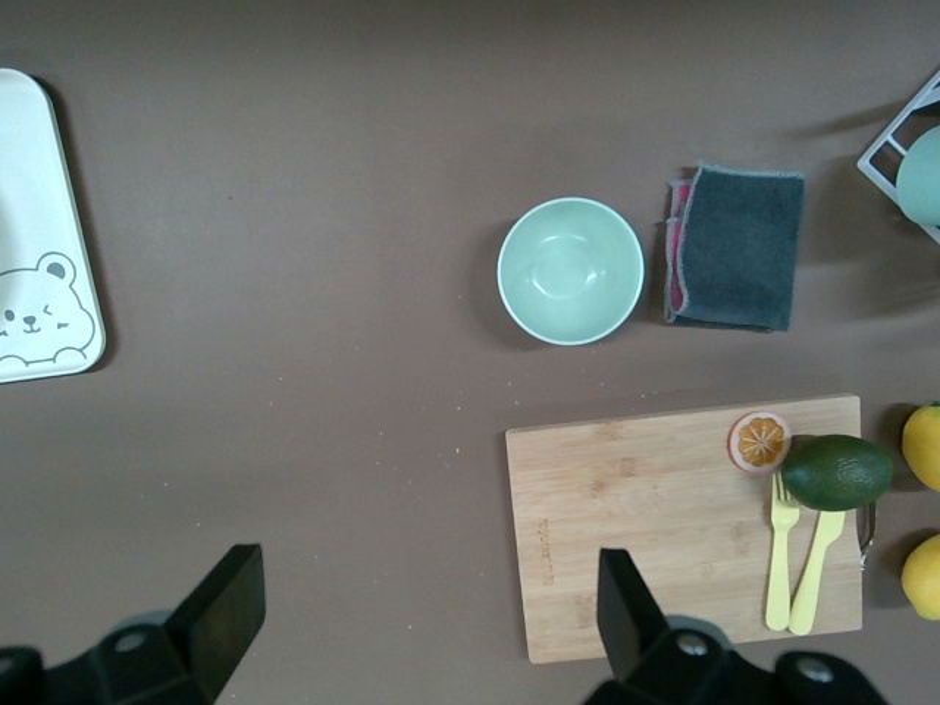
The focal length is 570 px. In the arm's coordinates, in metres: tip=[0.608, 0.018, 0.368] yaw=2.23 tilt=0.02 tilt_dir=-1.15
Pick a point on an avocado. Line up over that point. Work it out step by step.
Avocado: at (833, 470)
Going straight down, the gripper lands at: (464, 374)
Gap right in the picture ≈ 0.307 m
Gap up in the picture ≈ -0.074 m
Picture right, in the arm's axes = (cos(yaw), sin(yaw)) = (cos(2.23), sin(2.23)) = (-0.612, 0.790)
Picture up, in the arm's axes = (-sin(yaw), cos(yaw)) = (-0.790, -0.612)
Move = gap right * picture right + gap up * picture up = 0.307 * (-0.612, 0.790) + (-0.074) * (-0.790, -0.612) = (-0.129, 0.288) m
Target = tip + move = (0.608, 0.018) + (-0.129, 0.288) = (0.479, 0.306) m
Length of the move = sqrt((-0.129)^2 + 0.288^2) = 0.316 m
Lined up before moving (within 0.02 m)? 0.316 >= 0.02, so no
